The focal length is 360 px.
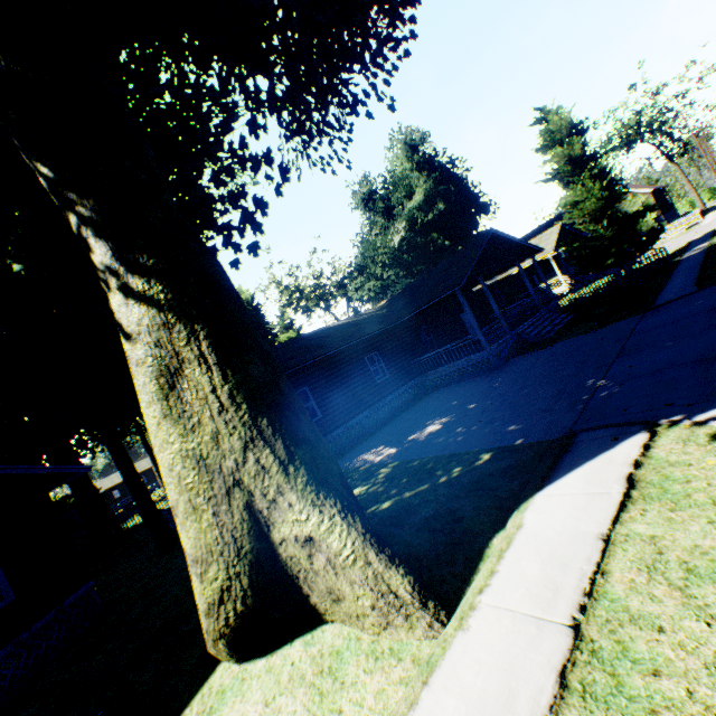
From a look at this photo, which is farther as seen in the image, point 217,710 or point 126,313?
point 126,313

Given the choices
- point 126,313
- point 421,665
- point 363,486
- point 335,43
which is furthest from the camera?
point 335,43

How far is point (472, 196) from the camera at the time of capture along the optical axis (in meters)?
58.5

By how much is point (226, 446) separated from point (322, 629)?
123 inches

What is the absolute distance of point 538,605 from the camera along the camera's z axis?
12.6 feet

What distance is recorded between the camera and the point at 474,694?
10.8 ft

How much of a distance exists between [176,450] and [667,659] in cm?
640

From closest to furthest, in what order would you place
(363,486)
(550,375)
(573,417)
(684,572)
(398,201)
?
(684,572) < (573,417) < (363,486) < (550,375) < (398,201)

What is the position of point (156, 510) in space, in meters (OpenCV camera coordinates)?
(-8.84, 6.69, 15.68)

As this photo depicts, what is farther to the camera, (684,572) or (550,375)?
(550,375)

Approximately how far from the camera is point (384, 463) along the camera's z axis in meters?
11.9

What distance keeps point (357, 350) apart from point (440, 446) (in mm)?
9210

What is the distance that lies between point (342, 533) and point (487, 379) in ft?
42.4

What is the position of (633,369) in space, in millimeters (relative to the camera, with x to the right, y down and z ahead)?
(6885, 293, 8938)

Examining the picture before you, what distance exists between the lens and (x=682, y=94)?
5300cm

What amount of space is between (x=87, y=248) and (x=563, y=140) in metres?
28.6

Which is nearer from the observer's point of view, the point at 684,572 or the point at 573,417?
the point at 684,572

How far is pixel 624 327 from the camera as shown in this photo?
13.3 metres

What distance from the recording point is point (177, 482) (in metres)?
6.00

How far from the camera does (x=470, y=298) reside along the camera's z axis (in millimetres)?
27172

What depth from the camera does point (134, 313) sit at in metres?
6.24

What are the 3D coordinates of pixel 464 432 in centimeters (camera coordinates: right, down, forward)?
(324, 226, 1086)

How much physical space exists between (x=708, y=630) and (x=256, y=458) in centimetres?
527
